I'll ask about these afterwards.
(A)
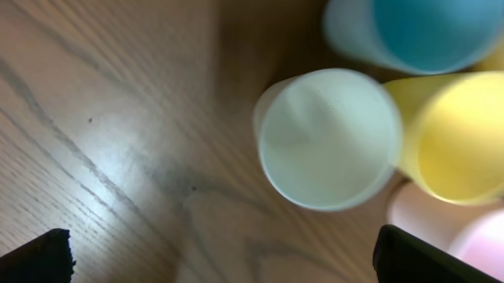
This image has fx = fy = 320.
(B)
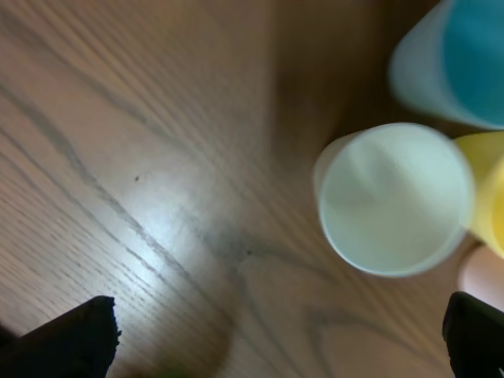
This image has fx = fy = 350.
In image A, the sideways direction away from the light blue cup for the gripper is left.
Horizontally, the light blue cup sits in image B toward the right.
